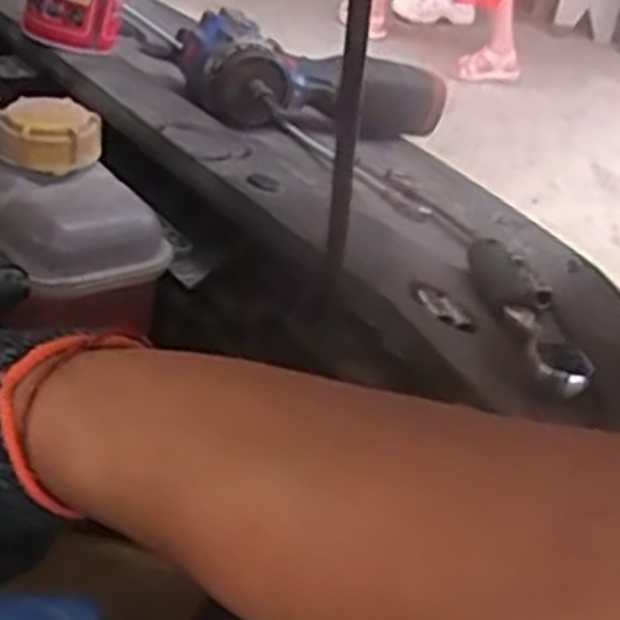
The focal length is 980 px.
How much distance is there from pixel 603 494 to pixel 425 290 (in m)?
0.264

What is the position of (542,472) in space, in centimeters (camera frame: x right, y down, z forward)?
(5.2, 3.6, 22.3)

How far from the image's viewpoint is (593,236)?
230.7cm

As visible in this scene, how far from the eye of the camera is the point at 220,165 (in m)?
0.549

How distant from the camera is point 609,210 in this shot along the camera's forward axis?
2354 millimetres

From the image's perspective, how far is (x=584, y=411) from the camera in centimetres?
40.8

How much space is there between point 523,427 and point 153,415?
9.5cm

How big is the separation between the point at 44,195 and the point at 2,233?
29 mm

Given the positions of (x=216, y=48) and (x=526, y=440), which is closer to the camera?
(x=526, y=440)

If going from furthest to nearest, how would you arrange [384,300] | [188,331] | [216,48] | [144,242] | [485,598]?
[216,48] → [188,331] → [144,242] → [384,300] → [485,598]

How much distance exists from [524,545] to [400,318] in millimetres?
236

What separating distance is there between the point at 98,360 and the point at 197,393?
3.6cm

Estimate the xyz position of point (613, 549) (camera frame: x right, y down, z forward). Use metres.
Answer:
(0.060, 0.048, 0.198)

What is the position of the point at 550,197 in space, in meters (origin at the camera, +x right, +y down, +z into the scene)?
(0.573, -0.269, 2.376)

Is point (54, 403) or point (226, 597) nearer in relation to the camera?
point (226, 597)

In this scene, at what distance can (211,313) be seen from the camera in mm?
574

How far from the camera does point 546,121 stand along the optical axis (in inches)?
101.56

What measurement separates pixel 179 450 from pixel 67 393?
4.2 centimetres

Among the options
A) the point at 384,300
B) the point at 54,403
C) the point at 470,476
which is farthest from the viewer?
the point at 384,300

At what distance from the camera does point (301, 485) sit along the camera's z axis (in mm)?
234

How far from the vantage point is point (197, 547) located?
0.793 feet

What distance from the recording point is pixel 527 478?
22.1 cm
